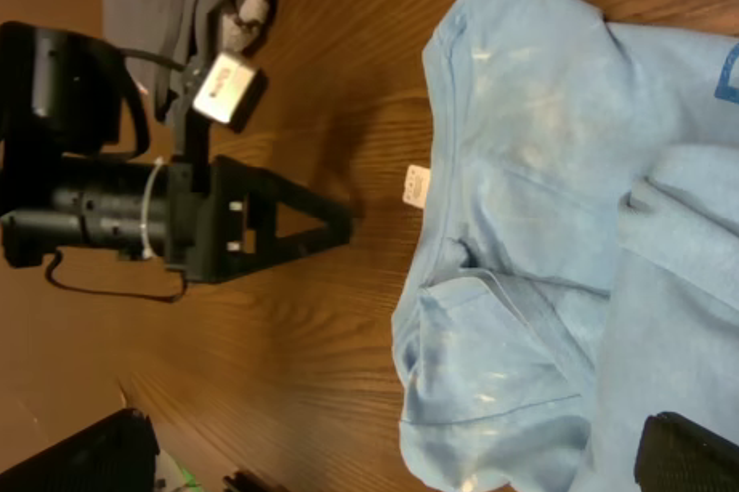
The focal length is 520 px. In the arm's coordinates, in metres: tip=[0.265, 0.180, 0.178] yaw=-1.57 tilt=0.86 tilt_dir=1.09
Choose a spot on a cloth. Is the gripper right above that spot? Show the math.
Cloth: pixel (662, 271)
Going straight down, the gripper lands at: (670, 325)
Error right in the image ≈ -0.004 m
Error up in the image ≈ 0.020 m
Image right, in the arm's axes = (cos(yaw), sin(yaw)) = (cos(-1.57), sin(-1.57)) = (0.001, -1.000)
Image up, in the arm's axes = (-sin(yaw), cos(yaw)) = (1.000, 0.001)
Move = error right · image right + error up · image up = -0.004 · (0.001, -1.000) + 0.020 · (1.000, 0.001) = (0.020, 0.004) m
Goal = tip + move = (0.265, 0.180) + (0.020, 0.004) = (0.285, 0.184) m
Length of the move = √(0.020² + 0.004²) = 0.02040 m
Lined up (within 0.02 m)? 0.02040 ≥ 0.02, so no
